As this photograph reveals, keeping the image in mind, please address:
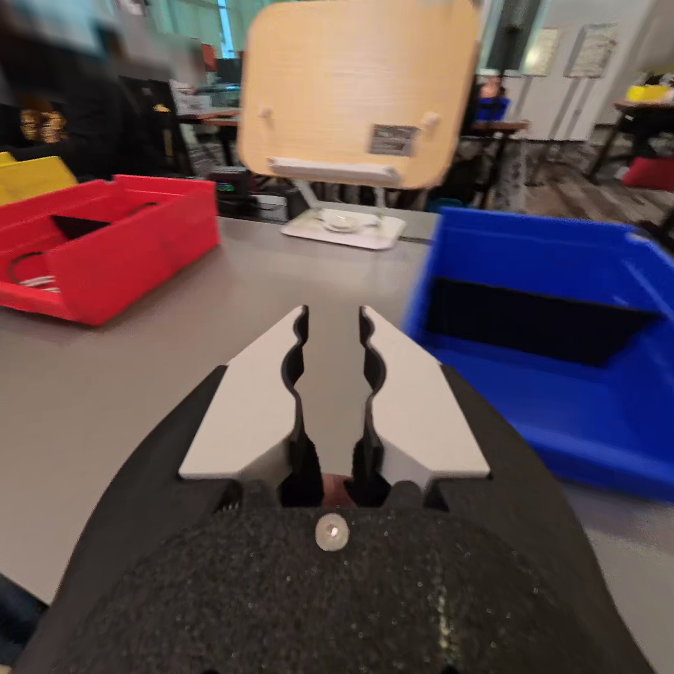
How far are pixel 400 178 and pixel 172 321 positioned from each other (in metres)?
0.38

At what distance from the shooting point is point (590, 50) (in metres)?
2.49

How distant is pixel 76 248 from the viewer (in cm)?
30.2

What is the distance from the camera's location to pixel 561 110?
420.7 cm

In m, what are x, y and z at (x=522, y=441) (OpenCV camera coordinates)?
(0.046, 0.026, 0.069)

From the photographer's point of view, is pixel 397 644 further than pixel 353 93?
No

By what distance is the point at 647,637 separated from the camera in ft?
0.50

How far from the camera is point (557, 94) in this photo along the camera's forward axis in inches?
168.98

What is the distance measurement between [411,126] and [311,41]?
0.20 metres

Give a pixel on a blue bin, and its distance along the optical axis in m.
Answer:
(568, 394), 0.270 m

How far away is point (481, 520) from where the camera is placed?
0.05 m

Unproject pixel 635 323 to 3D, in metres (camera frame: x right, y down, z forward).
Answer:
(0.267, -0.012, 0.252)

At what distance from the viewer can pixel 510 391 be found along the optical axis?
27.4 centimetres

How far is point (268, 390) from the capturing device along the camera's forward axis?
84 mm

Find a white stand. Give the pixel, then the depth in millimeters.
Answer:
(350,98), 423 millimeters

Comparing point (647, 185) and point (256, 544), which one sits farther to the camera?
point (647, 185)

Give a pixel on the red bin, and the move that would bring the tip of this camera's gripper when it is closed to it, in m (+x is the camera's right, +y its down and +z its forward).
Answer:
(120, 270), offset (-0.274, -0.069, 0.207)

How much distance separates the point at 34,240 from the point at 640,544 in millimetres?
748

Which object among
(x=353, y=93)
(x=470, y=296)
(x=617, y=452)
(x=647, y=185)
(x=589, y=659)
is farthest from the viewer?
(x=647, y=185)

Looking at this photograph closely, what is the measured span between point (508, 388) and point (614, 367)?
0.10m
